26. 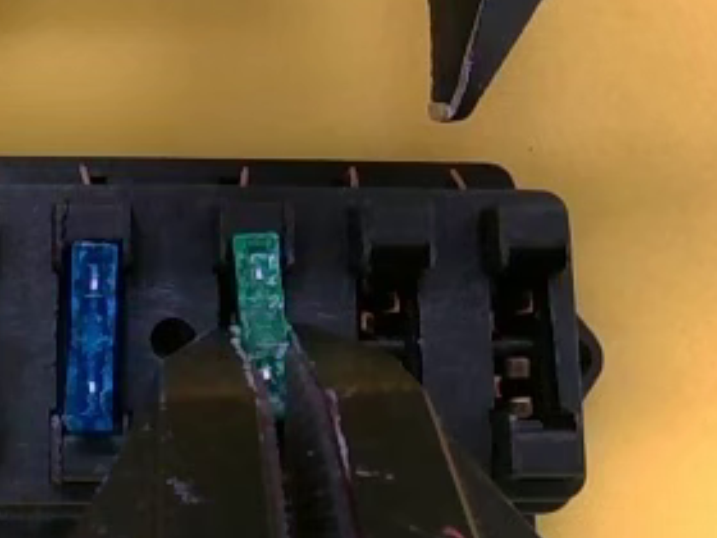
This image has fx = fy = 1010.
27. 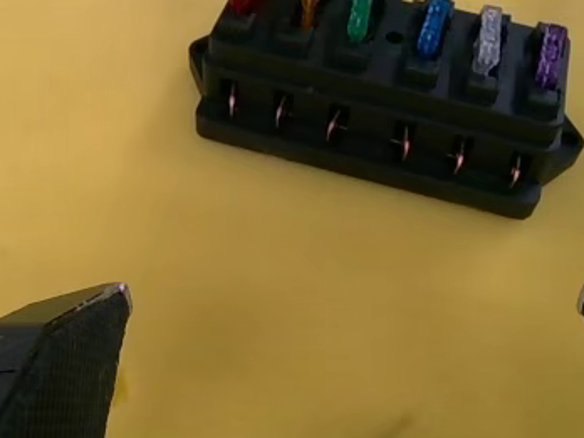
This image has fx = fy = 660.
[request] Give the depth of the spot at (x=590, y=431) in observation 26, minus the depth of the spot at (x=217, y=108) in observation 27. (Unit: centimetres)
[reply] -4.5 cm.
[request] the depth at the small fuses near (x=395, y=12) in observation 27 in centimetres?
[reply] Approximately 17.7 cm.
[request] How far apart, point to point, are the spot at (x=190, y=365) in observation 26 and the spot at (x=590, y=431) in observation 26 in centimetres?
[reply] Approximately 6.8 cm.
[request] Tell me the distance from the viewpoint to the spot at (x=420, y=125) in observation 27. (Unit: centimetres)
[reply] Approximately 16.8 cm.
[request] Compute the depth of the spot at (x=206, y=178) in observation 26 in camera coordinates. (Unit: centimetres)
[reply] Approximately 12.8 cm.
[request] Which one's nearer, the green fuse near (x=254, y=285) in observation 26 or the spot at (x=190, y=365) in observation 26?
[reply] The spot at (x=190, y=365) in observation 26.
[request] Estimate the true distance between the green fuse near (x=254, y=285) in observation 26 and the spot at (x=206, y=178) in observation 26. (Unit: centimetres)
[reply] Approximately 2.7 cm.
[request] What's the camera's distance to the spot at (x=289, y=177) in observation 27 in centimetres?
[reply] Approximately 18.2 cm.
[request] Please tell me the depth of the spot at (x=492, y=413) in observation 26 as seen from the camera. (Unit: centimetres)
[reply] Approximately 11.6 cm.
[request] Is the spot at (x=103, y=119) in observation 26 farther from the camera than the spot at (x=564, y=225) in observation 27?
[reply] No.
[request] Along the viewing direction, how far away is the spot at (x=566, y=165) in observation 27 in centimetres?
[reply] Approximately 18.2 cm.
